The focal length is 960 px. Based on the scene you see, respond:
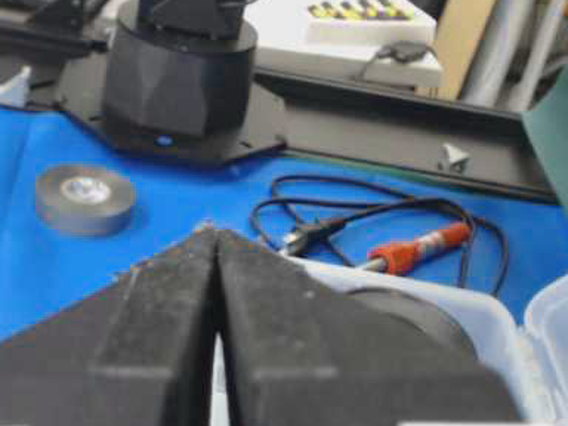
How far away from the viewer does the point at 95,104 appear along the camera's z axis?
789 mm

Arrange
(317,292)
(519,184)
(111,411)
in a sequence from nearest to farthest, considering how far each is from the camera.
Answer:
(111,411)
(317,292)
(519,184)

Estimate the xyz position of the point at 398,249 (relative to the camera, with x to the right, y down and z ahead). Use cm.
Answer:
(8.2, 2.6, 69.4)

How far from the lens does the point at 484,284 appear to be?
70.3 centimetres

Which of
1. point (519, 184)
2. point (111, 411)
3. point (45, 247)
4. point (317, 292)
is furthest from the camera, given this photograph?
point (519, 184)

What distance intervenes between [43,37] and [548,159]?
478 millimetres

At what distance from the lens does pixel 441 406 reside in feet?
0.30

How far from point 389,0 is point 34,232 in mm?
759

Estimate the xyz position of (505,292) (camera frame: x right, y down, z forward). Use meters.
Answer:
(0.158, 0.057, 0.701)

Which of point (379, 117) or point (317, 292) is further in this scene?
point (379, 117)

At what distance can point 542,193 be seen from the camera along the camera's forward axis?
2.776 feet

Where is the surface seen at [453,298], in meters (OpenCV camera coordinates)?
(0.095, 0.048, 0.549)

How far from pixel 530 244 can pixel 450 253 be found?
78 millimetres

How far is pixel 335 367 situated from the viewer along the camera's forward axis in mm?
91

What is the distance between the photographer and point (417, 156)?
0.87 meters

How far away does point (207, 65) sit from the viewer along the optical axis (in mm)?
747

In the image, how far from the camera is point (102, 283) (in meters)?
0.62

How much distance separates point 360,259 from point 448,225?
0.09 metres

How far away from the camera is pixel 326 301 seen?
0.396 feet

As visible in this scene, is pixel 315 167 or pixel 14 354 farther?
pixel 315 167

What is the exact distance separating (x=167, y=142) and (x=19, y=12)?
0.33m

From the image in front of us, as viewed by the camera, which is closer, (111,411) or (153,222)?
(111,411)

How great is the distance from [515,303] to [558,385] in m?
0.16
